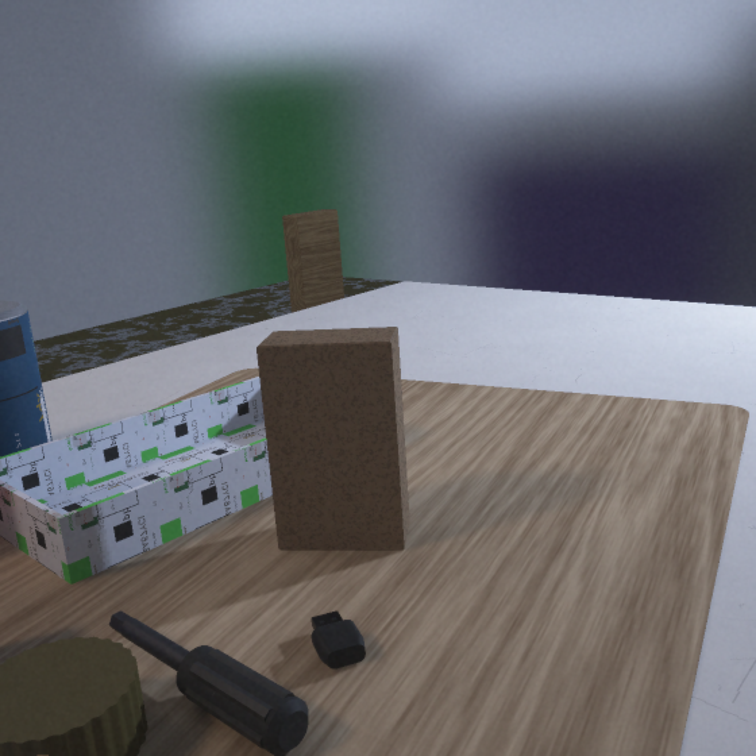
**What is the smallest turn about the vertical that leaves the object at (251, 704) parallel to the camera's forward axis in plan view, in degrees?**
47 degrees

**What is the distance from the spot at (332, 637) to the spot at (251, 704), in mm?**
56 mm

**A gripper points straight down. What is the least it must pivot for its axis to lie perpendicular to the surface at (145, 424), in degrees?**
90 degrees

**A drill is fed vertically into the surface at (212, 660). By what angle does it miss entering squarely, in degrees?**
8 degrees

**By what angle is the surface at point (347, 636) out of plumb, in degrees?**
87 degrees

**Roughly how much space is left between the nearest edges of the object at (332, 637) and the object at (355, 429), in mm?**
66 mm

